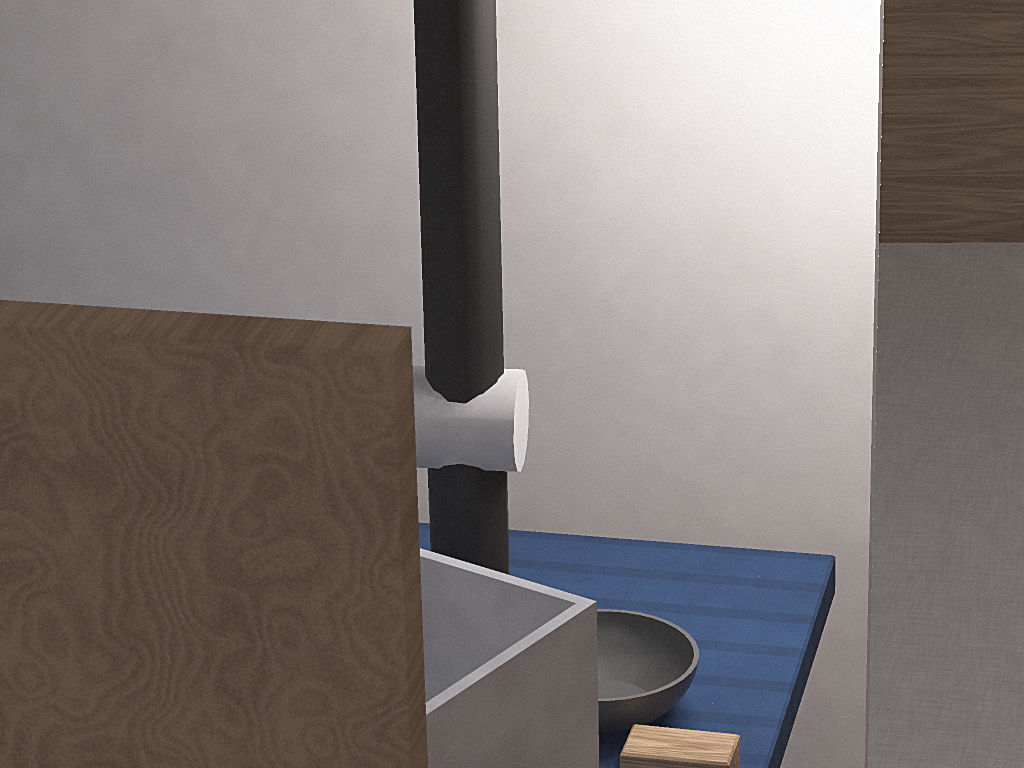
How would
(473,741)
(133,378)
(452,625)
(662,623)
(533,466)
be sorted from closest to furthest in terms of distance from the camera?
(133,378) < (473,741) < (452,625) < (662,623) < (533,466)

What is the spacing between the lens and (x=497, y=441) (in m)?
1.95

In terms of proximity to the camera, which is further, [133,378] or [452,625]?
[452,625]

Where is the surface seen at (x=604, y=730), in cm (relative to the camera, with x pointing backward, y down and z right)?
(-191.9, 20.1, 5.4)

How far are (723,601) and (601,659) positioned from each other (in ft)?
0.42

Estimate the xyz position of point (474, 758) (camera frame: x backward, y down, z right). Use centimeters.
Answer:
(-155.0, 17.5, -1.8)

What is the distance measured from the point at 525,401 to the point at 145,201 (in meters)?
0.41

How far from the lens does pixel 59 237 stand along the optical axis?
230.0 centimetres

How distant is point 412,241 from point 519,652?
717 millimetres

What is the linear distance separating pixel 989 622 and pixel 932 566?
138 millimetres

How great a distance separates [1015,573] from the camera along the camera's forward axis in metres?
3.48

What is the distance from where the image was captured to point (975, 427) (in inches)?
151.01

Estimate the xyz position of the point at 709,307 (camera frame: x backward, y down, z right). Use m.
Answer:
(-2.209, -0.051, 0.132)

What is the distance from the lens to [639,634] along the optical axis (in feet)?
6.55

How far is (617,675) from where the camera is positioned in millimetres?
1992

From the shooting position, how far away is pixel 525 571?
2.14m

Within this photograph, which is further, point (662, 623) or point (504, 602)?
point (662, 623)

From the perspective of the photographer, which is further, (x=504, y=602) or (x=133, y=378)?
(x=504, y=602)

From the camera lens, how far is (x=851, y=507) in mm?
2243

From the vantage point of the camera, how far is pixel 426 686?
169.0cm

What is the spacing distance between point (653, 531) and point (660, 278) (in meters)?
0.19

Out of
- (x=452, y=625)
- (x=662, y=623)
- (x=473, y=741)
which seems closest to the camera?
(x=473, y=741)

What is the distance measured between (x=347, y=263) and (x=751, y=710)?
47.8cm
